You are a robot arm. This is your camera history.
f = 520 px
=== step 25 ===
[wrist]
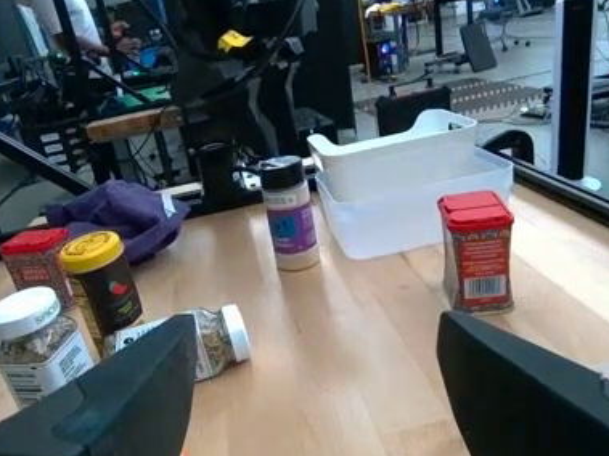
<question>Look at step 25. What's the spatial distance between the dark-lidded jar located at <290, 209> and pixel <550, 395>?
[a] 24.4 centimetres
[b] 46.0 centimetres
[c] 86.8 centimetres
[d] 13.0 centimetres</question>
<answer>[b]</answer>
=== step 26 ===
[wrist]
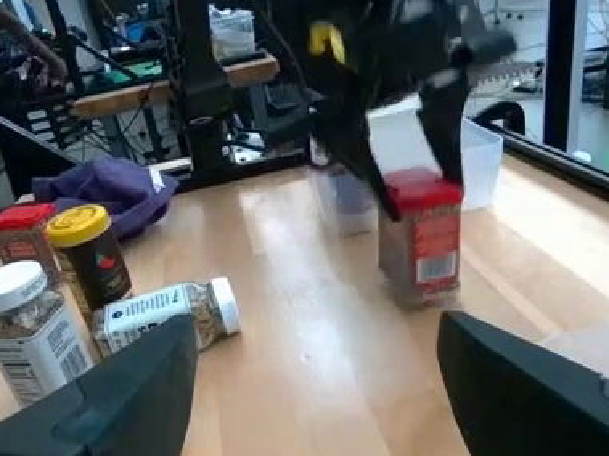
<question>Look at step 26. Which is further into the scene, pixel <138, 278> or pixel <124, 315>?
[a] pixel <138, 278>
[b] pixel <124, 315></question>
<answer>[a]</answer>
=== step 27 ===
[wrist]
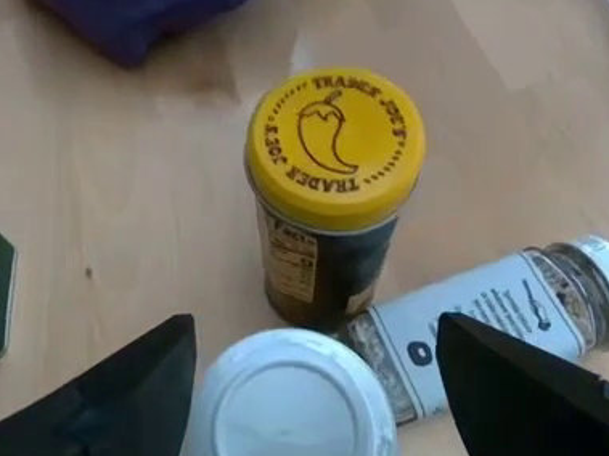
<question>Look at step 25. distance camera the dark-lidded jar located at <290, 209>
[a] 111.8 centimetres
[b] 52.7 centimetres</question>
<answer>[b]</answer>
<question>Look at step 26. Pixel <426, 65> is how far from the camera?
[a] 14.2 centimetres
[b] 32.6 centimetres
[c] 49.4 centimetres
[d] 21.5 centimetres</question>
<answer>[b]</answer>
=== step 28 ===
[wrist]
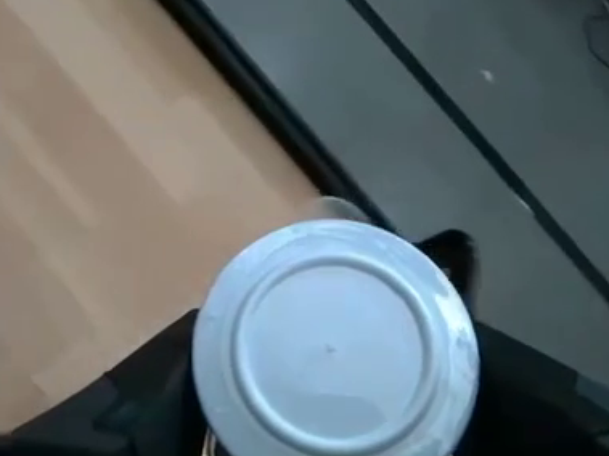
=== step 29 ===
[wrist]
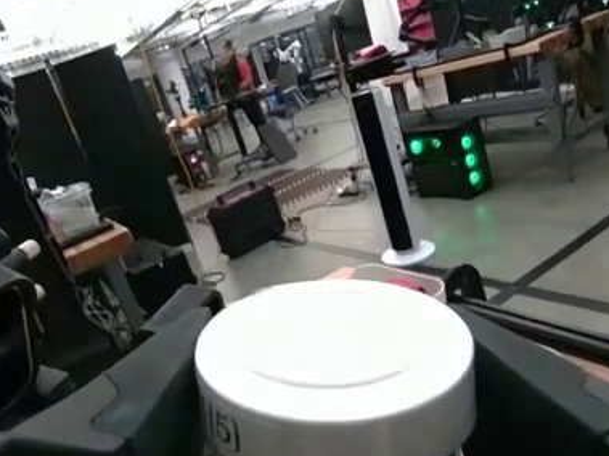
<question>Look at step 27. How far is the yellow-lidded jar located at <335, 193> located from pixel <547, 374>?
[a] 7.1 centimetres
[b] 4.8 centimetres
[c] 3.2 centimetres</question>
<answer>[a]</answer>
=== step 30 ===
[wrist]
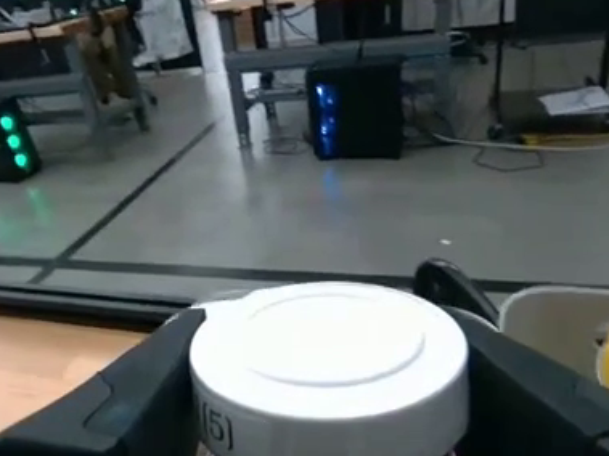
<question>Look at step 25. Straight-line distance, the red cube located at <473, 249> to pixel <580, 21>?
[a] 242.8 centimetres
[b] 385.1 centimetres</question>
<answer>[a]</answer>
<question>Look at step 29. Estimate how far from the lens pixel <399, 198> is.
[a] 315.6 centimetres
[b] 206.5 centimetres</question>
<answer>[a]</answer>
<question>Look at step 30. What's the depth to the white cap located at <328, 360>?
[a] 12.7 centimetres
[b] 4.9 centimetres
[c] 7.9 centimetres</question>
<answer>[c]</answer>
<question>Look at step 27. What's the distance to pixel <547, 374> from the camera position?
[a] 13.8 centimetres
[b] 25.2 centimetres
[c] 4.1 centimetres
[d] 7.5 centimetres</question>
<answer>[d]</answer>
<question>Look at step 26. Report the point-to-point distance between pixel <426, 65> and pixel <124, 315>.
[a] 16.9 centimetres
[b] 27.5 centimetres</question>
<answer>[b]</answer>
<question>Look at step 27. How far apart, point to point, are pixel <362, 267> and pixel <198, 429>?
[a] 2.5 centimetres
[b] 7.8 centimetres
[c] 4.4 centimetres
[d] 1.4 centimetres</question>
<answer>[b]</answer>
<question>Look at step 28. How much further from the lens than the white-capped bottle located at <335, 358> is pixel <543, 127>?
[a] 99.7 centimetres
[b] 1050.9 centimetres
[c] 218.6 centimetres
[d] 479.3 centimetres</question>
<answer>[c]</answer>
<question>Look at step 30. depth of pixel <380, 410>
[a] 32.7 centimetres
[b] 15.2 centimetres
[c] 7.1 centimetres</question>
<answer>[c]</answer>
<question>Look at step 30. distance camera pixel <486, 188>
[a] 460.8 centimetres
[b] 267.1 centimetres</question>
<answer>[b]</answer>
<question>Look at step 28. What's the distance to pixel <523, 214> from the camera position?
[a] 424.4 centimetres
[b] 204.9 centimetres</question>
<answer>[b]</answer>
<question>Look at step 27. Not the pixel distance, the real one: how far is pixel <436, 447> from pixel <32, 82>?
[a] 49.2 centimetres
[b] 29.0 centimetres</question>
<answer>[b]</answer>
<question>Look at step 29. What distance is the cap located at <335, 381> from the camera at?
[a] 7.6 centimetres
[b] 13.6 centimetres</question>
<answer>[a]</answer>
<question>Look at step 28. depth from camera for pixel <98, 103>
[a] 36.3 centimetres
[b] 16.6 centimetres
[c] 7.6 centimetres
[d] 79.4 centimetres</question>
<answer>[a]</answer>
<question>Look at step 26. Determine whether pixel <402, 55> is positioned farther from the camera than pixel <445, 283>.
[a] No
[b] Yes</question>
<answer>[a]</answer>
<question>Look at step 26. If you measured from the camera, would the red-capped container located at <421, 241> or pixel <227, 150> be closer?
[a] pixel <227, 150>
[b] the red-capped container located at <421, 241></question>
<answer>[b]</answer>
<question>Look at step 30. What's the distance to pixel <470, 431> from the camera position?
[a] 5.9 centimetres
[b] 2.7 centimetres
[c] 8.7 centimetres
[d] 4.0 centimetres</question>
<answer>[c]</answer>
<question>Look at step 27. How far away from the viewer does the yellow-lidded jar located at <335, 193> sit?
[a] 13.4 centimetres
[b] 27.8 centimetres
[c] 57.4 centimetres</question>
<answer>[a]</answer>
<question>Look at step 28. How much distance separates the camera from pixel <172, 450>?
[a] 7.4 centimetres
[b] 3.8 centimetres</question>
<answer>[a]</answer>
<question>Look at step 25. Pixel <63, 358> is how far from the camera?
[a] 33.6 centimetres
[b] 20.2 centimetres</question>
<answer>[a]</answer>
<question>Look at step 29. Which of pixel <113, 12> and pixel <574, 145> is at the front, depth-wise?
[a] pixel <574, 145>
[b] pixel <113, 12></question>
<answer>[a]</answer>
